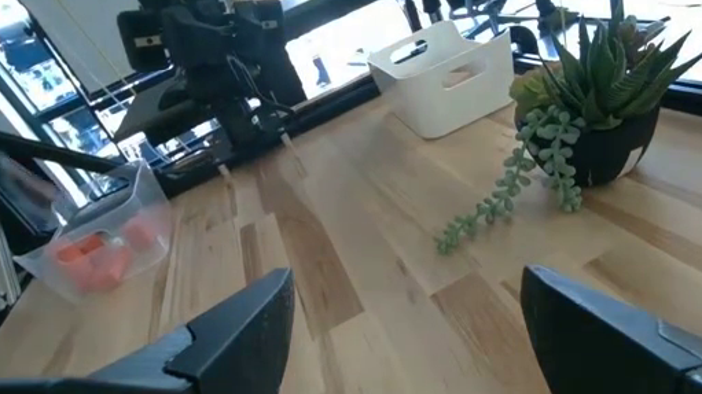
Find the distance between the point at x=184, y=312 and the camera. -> ~421 millimeters
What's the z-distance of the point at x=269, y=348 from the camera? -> ~87 millimeters
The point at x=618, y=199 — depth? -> ~319 millimeters
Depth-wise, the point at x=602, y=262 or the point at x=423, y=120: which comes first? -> The point at x=602, y=262
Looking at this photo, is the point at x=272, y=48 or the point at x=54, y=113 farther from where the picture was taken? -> The point at x=54, y=113
